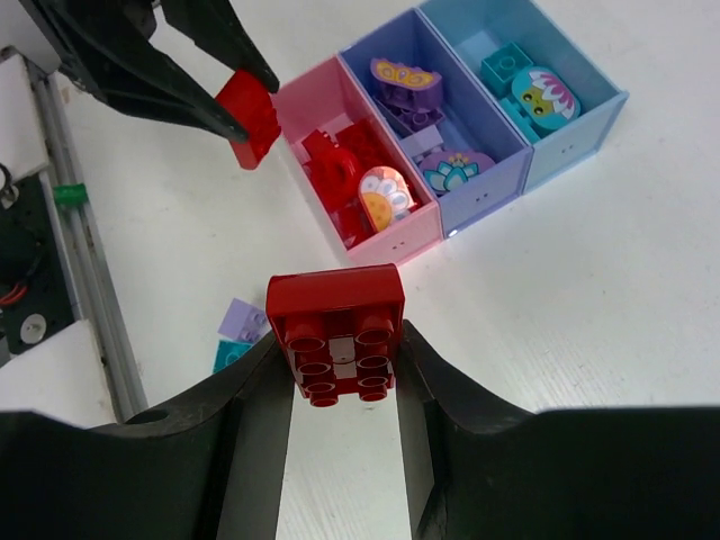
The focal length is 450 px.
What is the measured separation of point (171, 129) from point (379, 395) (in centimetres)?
44.0

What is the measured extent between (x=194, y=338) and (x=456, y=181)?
26.9cm

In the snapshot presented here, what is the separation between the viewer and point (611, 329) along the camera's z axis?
0.328 meters

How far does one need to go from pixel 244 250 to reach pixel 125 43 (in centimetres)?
23.1

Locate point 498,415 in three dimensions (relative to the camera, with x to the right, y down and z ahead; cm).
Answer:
(2.2, 2.3, 7.1)

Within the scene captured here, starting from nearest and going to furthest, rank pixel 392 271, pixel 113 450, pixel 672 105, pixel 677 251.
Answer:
pixel 113 450 → pixel 392 271 → pixel 677 251 → pixel 672 105

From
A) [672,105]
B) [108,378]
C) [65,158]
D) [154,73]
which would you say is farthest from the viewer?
[65,158]

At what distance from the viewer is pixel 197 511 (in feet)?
0.207

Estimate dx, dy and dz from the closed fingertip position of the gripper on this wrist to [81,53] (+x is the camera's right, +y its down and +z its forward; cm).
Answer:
(-13.0, -12.5, 6.2)

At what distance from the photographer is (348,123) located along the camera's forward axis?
1.399 feet

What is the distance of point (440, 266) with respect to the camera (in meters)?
0.372

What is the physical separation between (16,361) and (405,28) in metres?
0.488

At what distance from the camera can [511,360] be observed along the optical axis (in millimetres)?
338

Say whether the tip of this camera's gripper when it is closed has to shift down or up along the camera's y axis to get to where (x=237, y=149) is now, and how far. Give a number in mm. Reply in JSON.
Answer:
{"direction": "up", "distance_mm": 100}

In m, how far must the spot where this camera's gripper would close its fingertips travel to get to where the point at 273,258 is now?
0.273

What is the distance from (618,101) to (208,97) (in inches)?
10.43

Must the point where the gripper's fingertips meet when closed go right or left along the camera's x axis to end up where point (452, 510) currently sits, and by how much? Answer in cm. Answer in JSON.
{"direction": "right", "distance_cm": 1.8}

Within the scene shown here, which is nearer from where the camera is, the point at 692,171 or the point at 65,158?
the point at 692,171

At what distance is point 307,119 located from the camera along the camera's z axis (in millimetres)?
414

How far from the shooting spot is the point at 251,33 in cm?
49.4

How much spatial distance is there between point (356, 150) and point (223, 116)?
0.159 metres

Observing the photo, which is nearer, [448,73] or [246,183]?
[448,73]

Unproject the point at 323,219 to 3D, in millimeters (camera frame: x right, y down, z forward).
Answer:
(-36, -49, 408)

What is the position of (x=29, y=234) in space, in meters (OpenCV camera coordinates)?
(-0.348, -0.041, 0.459)

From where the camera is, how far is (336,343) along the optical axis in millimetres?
121

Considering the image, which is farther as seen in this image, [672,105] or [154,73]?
[672,105]

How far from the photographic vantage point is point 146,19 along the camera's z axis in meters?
0.250
